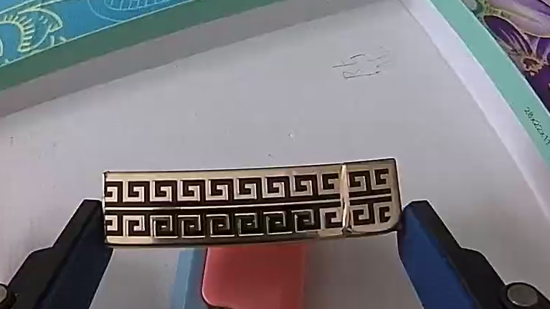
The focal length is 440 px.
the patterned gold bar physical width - 1.9 cm
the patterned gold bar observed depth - 11.0 cm
